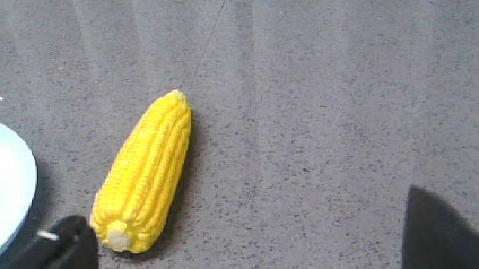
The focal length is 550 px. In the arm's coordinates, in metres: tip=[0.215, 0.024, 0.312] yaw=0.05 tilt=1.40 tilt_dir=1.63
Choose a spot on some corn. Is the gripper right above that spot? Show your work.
Corn: at (131, 202)
Spot straight below the gripper: below the image
Error right in the image ≈ -0.089 m
Error up in the image ≈ 0.193 m
Image right, in the arm's axes = (cos(yaw), sin(yaw)) = (cos(0.05), sin(0.05)) = (0.999, 0.050)
Image up, in the arm's axes = (-sin(yaw), cos(yaw)) = (-0.050, 0.999)
Move = error right × image right + error up × image up = -0.089 × (0.999, 0.050) + 0.193 × (-0.050, 0.999) = (-0.099, 0.188) m
New position = tip + move = (0.215, 0.024) + (-0.099, 0.188) = (0.116, 0.212) m
Length of the move = √((-0.099)² + 0.188²) = 0.212 m
Lined up (within 0.02 m)? 0.212 ≥ 0.02, so no
